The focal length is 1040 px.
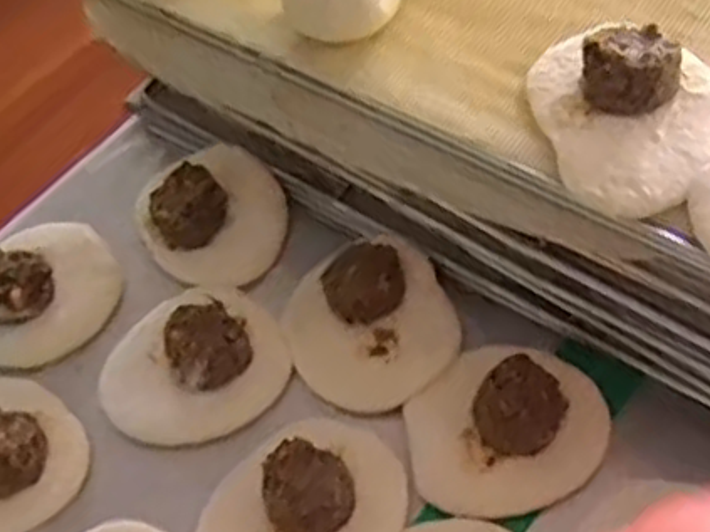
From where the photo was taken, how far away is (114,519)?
48.2 centimetres

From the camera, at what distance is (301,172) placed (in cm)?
57.5

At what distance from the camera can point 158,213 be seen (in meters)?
0.557

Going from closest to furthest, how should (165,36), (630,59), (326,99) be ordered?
(630,59)
(326,99)
(165,36)

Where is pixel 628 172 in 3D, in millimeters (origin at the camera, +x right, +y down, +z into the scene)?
(112, -38, 418)

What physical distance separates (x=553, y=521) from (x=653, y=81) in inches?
7.70

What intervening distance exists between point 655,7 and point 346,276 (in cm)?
19.7

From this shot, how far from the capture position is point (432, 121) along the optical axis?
0.461 metres

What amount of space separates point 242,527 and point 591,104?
0.792ft

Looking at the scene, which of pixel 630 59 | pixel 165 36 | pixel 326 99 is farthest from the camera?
pixel 165 36

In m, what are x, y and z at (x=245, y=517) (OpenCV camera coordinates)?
(-0.048, 0.113, 0.469)

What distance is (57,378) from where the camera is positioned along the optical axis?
1.756 ft

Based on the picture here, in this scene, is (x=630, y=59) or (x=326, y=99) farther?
(x=326, y=99)

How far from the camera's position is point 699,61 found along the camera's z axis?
448 mm

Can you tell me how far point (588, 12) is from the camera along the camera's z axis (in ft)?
1.579

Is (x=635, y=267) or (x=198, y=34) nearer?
(x=635, y=267)

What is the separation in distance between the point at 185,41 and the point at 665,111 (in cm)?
24.8

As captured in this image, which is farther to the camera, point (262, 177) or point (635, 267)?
point (262, 177)

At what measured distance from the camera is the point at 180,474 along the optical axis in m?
0.499

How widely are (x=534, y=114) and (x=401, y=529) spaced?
0.191 metres

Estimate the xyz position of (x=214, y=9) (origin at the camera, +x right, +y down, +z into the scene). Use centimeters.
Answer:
(-7.0, -12.8, 52.7)

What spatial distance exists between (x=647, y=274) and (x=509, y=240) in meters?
0.068

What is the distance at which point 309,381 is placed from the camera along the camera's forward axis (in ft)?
1.680
